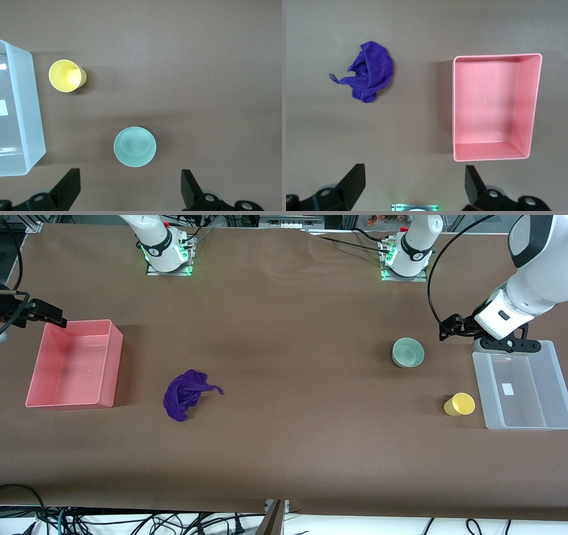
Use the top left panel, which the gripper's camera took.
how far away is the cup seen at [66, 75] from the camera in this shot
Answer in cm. 47.1 centimetres
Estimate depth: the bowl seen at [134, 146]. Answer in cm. 52.1 centimetres
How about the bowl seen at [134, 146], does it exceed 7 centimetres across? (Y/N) Y
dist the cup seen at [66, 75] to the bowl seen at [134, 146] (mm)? 284 millimetres
